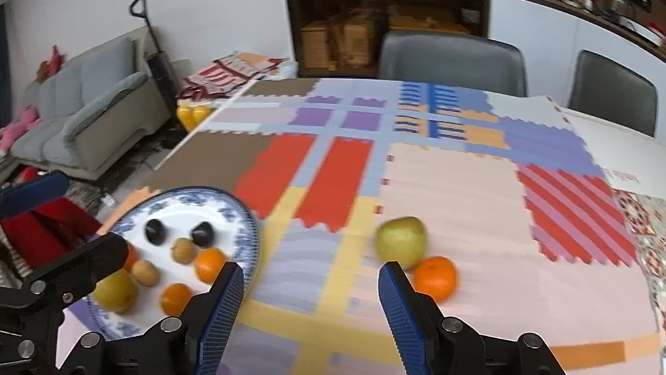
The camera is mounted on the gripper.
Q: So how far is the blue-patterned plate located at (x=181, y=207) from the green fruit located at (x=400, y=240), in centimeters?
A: 26.6 centimeters
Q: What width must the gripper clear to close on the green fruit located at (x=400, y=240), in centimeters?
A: 4.7 centimeters
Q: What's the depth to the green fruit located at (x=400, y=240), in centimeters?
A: 23.7 centimeters
